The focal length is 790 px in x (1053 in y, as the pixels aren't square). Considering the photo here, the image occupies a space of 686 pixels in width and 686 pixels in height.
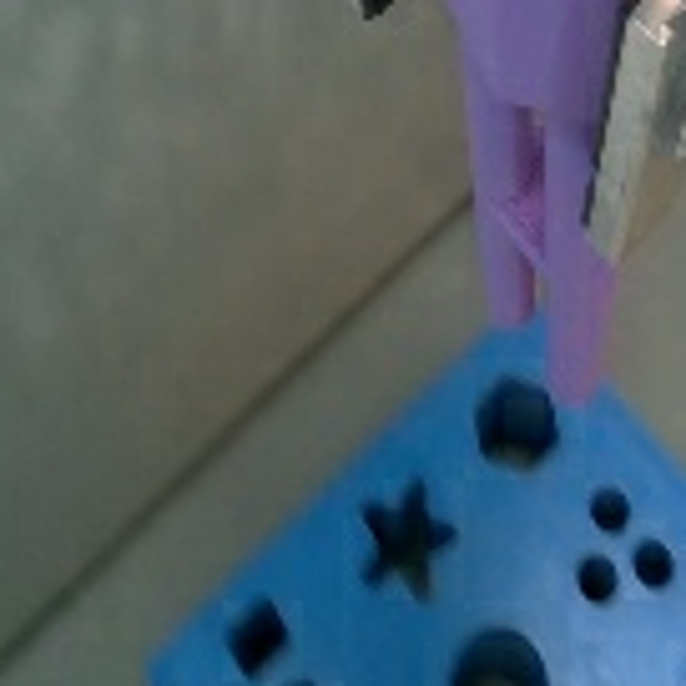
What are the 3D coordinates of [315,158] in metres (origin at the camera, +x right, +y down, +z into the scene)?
(-0.016, -0.082, 0.466)

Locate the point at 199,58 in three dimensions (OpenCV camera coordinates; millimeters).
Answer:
(-78, -117, 435)

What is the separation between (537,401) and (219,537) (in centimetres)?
17.5

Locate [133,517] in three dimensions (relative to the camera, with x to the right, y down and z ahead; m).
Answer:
(-0.109, 0.068, 0.442)

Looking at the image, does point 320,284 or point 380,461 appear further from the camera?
point 320,284

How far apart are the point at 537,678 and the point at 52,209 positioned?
0.943ft

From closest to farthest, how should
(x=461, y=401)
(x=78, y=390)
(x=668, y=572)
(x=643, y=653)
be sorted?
1. (x=643, y=653)
2. (x=668, y=572)
3. (x=461, y=401)
4. (x=78, y=390)

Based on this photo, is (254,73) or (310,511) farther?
(254,73)

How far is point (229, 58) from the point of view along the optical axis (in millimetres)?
441

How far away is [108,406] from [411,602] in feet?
0.587

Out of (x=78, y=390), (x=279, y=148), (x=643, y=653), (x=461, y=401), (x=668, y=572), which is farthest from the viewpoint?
(x=279, y=148)

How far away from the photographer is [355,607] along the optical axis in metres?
0.359

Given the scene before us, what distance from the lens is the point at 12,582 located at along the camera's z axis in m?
0.419

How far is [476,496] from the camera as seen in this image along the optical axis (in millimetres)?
374

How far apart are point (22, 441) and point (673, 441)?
340 mm

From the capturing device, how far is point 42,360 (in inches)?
16.34

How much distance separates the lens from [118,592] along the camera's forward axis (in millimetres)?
431

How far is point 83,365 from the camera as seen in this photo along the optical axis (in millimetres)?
424

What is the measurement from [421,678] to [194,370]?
18.2 centimetres

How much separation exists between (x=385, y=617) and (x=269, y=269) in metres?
0.172

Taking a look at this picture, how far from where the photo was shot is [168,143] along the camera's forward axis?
1.416 feet

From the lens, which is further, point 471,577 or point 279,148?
point 279,148

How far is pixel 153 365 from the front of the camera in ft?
1.439
